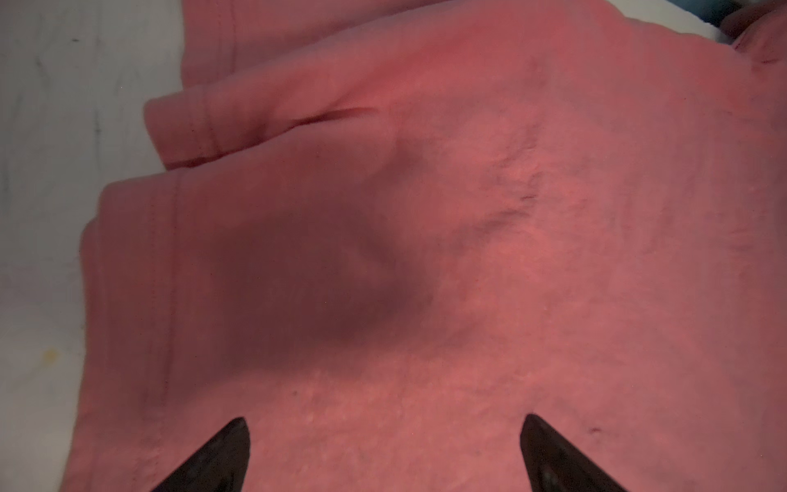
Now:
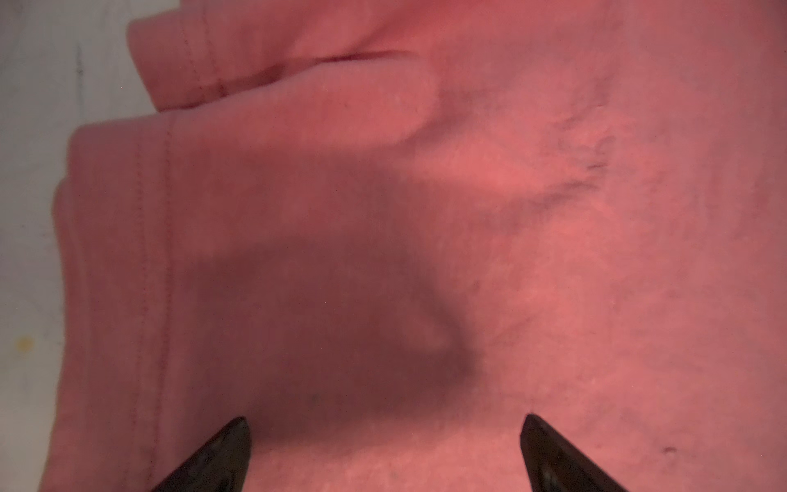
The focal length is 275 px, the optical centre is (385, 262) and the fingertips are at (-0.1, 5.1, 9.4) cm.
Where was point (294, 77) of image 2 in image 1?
[276, 138]
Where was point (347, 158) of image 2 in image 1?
[320, 197]
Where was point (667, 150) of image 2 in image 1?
[588, 182]
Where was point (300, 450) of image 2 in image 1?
[283, 438]
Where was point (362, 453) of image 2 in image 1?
[335, 438]
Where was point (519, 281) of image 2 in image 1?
[465, 293]
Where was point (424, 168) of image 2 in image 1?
[384, 203]
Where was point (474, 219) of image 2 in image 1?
[426, 243]
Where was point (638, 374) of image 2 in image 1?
[567, 368]
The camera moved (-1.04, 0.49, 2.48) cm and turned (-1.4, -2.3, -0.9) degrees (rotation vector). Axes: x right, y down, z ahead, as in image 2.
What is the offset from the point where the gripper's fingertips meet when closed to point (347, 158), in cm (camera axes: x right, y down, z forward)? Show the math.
In image 1: (320, 197)
Lens distortion: small
Without the rotation = (320, 197) rotated by (1.4, 2.3, 0.9) degrees = (332, 190)
Shift in y = 190 − 158 = 32 px
Pixels from centre = 190 − 262 = -72 px
Depth = (focal length × move down − pixels from centre × move ahead) / shift = (275 × 0.49 − (-72) × 2.48) / 32 = (134.75 − (-178.56)) / 32 = 313.31 / 32 = 9.8 cm
Right of the camera ≈ -1.3 cm
Down from the camera ≈ -3.5 cm
Offset = (right, down, depth) − fingertips = (-1.3, -3.5, 9.8) − (-0.1, 5.1, 9.4) = (-1.2, -8.6, 0.4) cm
Would the fingertips close on that exact spot? no
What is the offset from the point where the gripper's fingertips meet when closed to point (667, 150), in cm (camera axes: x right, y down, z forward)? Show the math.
In image 1: (588, 182)
Lens distortion: small
Without the rotation = (588, 182) rotated by (1.4, 2.3, 0.9) degrees = (609, 175)
Shift in x = 609 − 667 = -58 px
Pixels from centre = 609 − 385 = 224 px
Depth = (focal length × move right − pixels from centre × move ahead) / shift = (275 × (-1.04) − 224 × 2.48) / (-58) = (-286 − 555.52) / (-58) = -841.52 / (-58) = 14.5 cm
Right of the camera ≈ 14.9 cm
Down from the camera ≈ -5.6 cm
Offset = (right, down, depth) − fingertips = (14.9, -5.6, 14.5) − (-0.1, 5.1, 9.4) = (15.0, -10.7, 5.1) cm
Would the fingertips close on that exact spot? no
